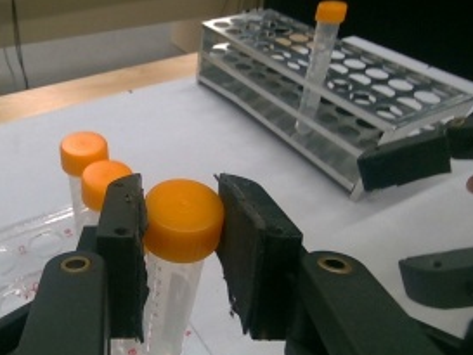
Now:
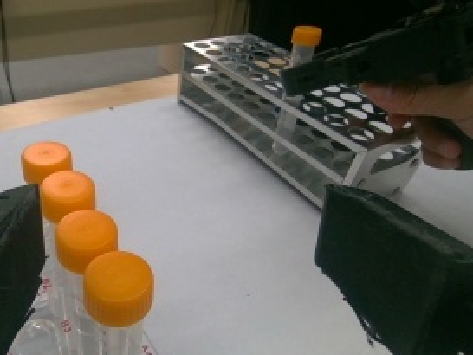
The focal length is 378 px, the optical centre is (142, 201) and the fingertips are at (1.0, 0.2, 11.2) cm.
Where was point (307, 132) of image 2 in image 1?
[331, 110]
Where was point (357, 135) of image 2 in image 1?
[384, 113]
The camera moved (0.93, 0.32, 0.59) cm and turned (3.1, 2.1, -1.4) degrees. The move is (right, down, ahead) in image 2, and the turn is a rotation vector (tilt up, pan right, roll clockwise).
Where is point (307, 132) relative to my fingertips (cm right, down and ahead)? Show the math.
Same point in image 1: (331, 110)
Lens distortion: small
With the camera's turn undone = (331, 110) rotated by (-3.1, -2.1, 1.4) degrees = (314, 137)
Disparity in x = 314 - 307 = 7 px, too small to triangulate
Depth by eye: about 32.9 cm
Right of the camera = (x - centre x) * depth / focal length = (307 - 142) * 32.9 / 378 = 14.4 cm
Down from the camera = (y - centre y) * depth / focal length = (132 - 201) * 32.9 / 378 = -6.0 cm
From the fingertips = (right, down, depth) - fingertips = (14.4, -6.0, 32.9) - (1.0, 0.2, 11.2) = (13.4, -6.2, 21.7) cm
Between the fingers? no
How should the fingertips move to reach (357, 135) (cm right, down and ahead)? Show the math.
Same point in image 1: (384, 113)
Lens distortion: small
With the camera's turn undone = (384, 113) rotated by (-3.1, -2.1, 1.4) degrees = (364, 142)
Disparity in x = 364 - 357 = 7 px, too small to triangulate
Depth by eye: about 28.0 cm
Right of the camera: about 16.1 cm
Down from the camera: about -4.9 cm
From the fingertips = (right, down, depth) - fingertips = (16.1, -4.9, 28.0) - (1.0, 0.2, 11.2) = (15.1, -5.1, 16.8) cm
Between the fingers? no
